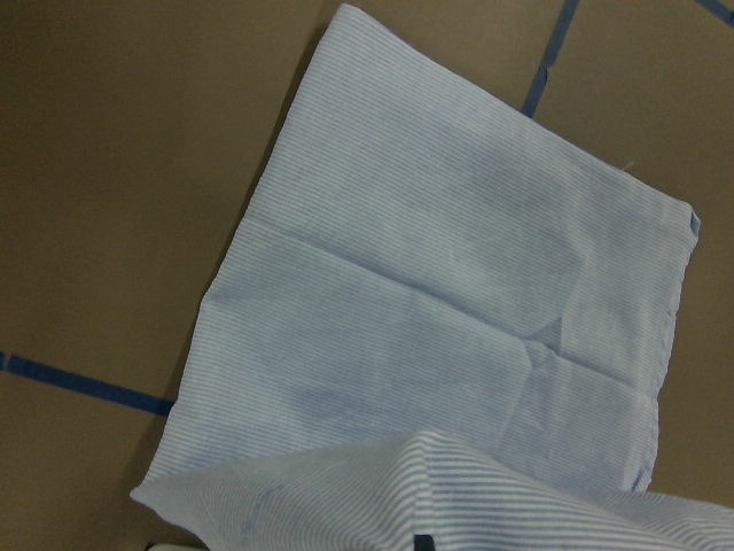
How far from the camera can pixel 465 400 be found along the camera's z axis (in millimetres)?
372

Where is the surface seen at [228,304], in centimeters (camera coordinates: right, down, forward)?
(-8.5, 1.6, 32.8)

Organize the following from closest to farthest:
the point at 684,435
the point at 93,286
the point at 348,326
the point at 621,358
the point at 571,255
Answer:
1. the point at 93,286
2. the point at 348,326
3. the point at 571,255
4. the point at 621,358
5. the point at 684,435

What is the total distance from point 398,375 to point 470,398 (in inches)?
2.18

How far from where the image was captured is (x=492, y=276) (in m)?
0.362

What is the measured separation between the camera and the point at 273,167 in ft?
1.049

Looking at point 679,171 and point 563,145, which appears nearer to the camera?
point 563,145

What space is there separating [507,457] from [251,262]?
0.756 ft

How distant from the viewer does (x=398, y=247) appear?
0.342 meters

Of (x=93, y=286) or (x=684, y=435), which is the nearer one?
(x=93, y=286)

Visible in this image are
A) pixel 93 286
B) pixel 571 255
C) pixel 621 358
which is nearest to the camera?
pixel 93 286

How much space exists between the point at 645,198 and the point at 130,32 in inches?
13.81

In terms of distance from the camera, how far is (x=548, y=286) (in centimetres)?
37.5

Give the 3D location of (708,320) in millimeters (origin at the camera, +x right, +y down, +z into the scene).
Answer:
(274, 34, 428)

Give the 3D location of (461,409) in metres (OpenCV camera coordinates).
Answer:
(0.066, 0.091, 0.373)

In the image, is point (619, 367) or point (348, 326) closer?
point (348, 326)

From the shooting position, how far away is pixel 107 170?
302 millimetres

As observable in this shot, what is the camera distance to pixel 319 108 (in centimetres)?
32.2

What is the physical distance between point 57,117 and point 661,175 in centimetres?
40.4

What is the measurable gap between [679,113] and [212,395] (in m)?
0.387

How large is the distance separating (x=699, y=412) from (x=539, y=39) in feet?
1.059

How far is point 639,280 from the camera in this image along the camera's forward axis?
15.50 inches

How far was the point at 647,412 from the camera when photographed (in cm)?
41.5
